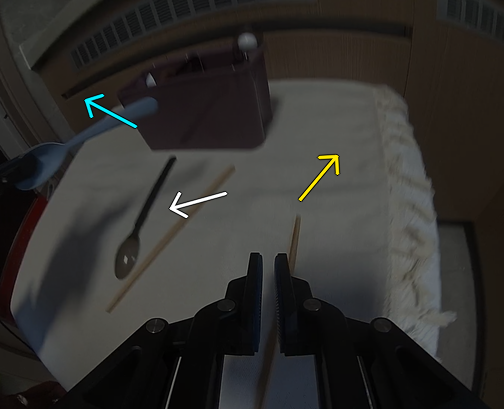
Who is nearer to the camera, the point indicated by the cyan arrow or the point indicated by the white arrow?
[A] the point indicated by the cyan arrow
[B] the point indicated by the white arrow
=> [B] the point indicated by the white arrow
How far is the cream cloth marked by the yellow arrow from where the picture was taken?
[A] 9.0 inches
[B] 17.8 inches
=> [A] 9.0 inches
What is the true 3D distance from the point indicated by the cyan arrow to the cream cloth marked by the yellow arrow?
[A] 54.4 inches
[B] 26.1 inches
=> [B] 26.1 inches
